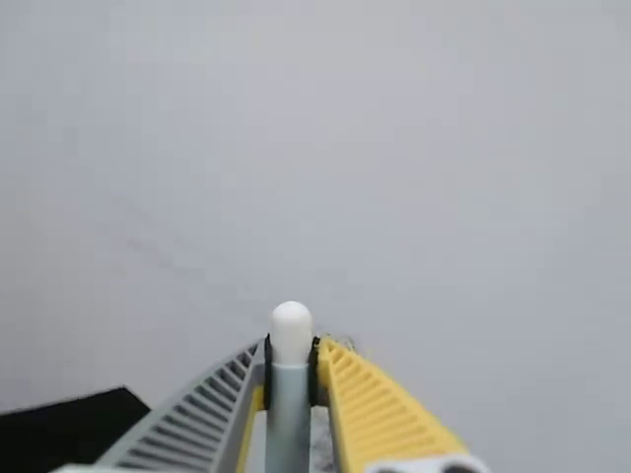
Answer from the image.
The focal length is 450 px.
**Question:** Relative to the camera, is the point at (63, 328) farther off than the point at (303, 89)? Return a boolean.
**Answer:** true

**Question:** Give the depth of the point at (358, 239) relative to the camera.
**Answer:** Somewhere near 676 mm.

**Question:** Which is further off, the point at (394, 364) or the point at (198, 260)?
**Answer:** It's the point at (198, 260).

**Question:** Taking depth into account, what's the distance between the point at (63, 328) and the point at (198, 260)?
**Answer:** 317 mm

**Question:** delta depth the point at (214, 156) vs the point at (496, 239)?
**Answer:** Depth difference is 178 mm.

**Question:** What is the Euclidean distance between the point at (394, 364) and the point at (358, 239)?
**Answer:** Just about 187 mm.

